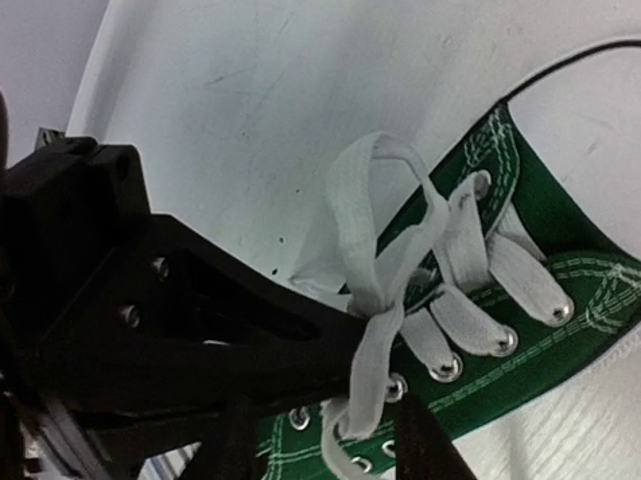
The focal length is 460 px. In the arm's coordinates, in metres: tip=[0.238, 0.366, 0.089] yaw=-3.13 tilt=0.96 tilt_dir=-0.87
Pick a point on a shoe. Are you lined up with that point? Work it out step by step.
Shoe: at (571, 223)
Spot straight below the gripper: (421, 380)
Gap right in the picture: about 0.041 m
Gap up in the picture: about 0.041 m
Picture right, in the arm's axes = (cos(yaw), sin(yaw)) = (cos(-3.13), sin(-3.13)) = (-1.000, -0.012)
Picture up, in the arm's axes = (-sin(yaw), cos(yaw)) = (0.012, -1.000)
Move = gap right * picture right + gap up * picture up = 0.041 * (-1.000, -0.012) + 0.041 * (0.012, -1.000) = (-0.041, -0.041) m
Goal = tip + move = (0.238, 0.366) + (-0.041, -0.041) = (0.197, 0.325) m
Length of the move = sqrt((-0.041)^2 + (-0.041)^2) = 0.058 m
Lined up (within 0.02 m)? 0.058 >= 0.02, so no
